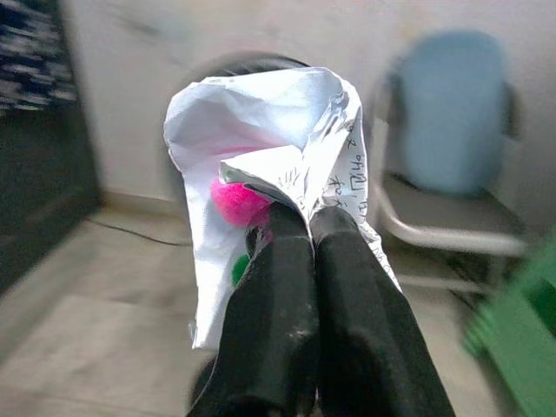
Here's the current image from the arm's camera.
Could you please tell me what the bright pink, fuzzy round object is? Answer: It looks like a pink pom-pom.
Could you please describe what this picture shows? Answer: A black gripper is holding a crumpled white sheet of paper with handwriting on it, with a pink fuzzy ball beside it and a blurred room with a chair in the background.
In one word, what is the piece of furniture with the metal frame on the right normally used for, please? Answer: Sitting
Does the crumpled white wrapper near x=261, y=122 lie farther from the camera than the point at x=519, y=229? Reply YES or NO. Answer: NO
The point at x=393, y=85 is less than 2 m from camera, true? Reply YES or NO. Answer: YES
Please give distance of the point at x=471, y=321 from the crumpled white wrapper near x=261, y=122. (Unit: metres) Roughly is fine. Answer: about 1.19 m
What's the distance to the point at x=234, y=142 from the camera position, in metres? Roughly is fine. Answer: about 0.12 m
